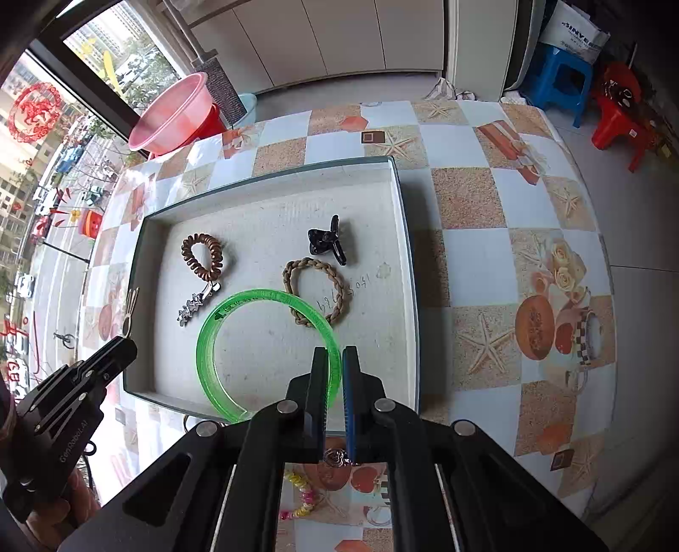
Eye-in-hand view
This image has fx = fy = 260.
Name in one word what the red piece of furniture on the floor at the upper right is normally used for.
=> Sitting
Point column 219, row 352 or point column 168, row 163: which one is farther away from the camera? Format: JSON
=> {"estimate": "point column 168, row 163"}
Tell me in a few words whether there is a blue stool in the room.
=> Yes, there is.
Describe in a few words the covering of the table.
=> A checkered tablecloth with starfish pictures
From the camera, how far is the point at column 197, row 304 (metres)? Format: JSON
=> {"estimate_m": 0.229}
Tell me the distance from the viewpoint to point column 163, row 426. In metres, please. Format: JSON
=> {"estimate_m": 0.218}
